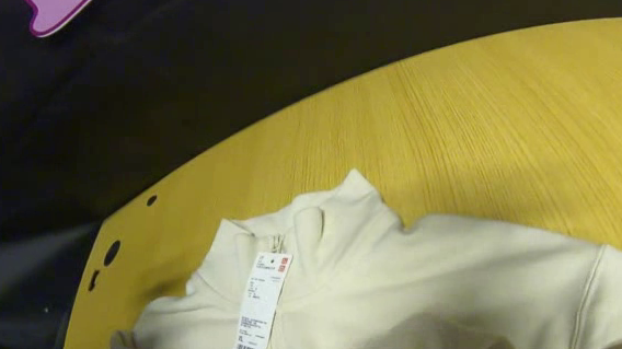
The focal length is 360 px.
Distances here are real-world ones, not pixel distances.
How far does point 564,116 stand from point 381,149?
0.584 ft

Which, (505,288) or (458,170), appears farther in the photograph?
(458,170)

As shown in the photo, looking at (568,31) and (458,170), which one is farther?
(568,31)

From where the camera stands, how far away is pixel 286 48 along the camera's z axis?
0.40 meters

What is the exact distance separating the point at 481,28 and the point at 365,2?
16.6 cm

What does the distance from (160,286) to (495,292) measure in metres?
0.38

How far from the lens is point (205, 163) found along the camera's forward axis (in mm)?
537

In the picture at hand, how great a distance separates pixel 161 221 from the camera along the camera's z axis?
0.50 metres

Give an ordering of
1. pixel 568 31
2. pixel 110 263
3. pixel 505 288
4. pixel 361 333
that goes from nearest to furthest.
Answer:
1. pixel 505 288
2. pixel 361 333
3. pixel 568 31
4. pixel 110 263

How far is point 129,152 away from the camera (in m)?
0.49

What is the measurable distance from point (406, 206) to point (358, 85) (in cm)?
25.0

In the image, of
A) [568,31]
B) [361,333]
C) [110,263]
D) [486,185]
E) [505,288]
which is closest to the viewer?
[505,288]

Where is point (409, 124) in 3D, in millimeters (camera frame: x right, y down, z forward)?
(96, -61, 347)

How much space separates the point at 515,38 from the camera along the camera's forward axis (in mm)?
380

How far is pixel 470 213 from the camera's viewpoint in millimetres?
233

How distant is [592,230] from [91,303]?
693 millimetres

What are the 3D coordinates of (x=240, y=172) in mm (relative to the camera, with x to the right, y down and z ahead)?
(-92, -6, 456)

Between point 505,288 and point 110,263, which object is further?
point 110,263

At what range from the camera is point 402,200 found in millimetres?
276

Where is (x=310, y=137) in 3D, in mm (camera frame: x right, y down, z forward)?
(-2, -51, 423)

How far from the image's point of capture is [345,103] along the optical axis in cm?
44.0

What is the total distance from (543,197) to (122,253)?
0.59m

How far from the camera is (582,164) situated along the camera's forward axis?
0.21 m
